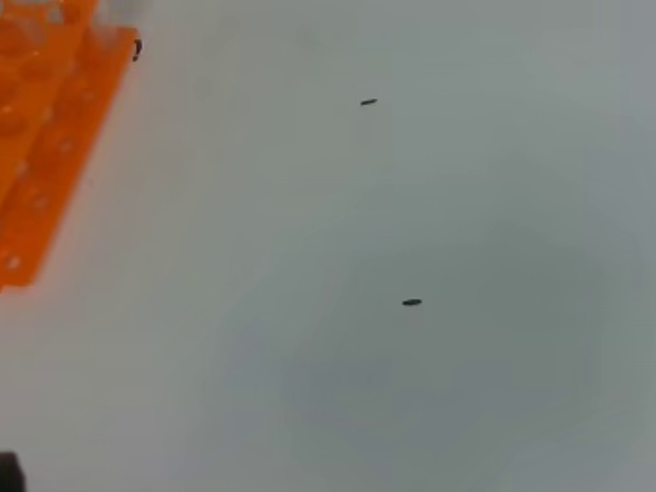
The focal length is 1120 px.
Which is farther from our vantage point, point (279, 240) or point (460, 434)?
point (279, 240)

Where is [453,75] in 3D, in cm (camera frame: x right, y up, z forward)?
(6.2, 8.4, 55.3)

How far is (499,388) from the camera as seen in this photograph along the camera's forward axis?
43.1 centimetres

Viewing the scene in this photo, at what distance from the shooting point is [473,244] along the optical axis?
18.92 inches

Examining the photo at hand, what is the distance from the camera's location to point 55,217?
0.497 metres

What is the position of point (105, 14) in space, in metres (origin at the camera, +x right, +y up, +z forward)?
(-0.109, 0.113, 0.561)

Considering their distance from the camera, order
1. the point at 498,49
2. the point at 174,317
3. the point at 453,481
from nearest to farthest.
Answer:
the point at 453,481, the point at 174,317, the point at 498,49

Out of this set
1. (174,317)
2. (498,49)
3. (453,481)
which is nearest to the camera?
(453,481)

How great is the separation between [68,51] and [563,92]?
0.230 m

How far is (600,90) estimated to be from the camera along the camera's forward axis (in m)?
0.537

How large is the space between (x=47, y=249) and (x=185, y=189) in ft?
0.215

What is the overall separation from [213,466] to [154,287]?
0.093m

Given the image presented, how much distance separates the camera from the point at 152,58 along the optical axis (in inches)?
22.80

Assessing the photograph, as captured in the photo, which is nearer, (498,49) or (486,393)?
(486,393)

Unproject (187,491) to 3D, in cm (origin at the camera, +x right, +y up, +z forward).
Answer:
(-5.1, -8.9, 41.4)

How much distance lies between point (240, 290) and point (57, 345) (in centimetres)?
7.6

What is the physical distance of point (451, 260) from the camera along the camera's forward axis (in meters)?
0.475

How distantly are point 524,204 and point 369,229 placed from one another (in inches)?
2.74

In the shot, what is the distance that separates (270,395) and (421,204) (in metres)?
0.116

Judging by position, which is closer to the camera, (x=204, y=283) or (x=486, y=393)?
(x=486, y=393)

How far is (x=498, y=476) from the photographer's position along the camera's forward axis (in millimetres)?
407

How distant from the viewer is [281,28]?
1.927 ft

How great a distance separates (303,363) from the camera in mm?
447
